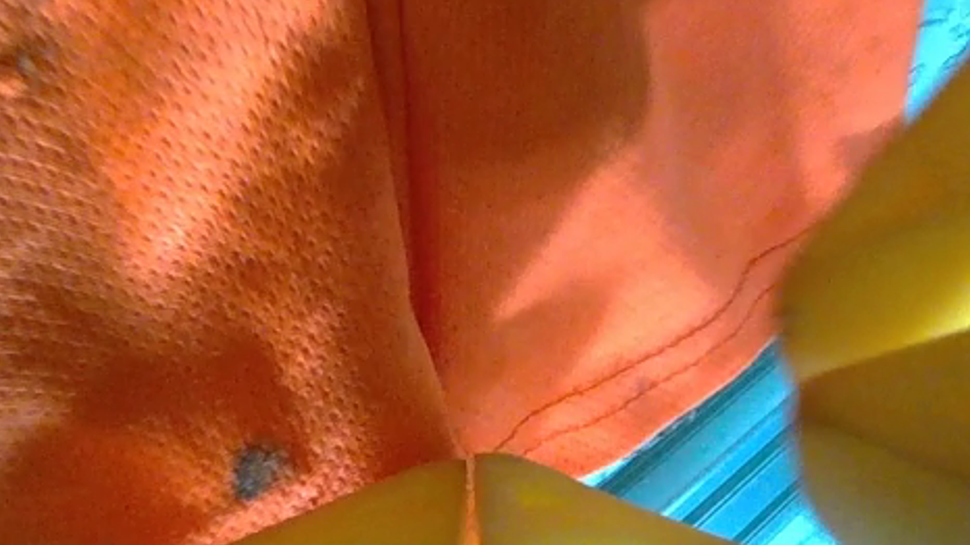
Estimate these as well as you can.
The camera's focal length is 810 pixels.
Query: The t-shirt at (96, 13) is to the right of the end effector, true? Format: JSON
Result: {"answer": false}
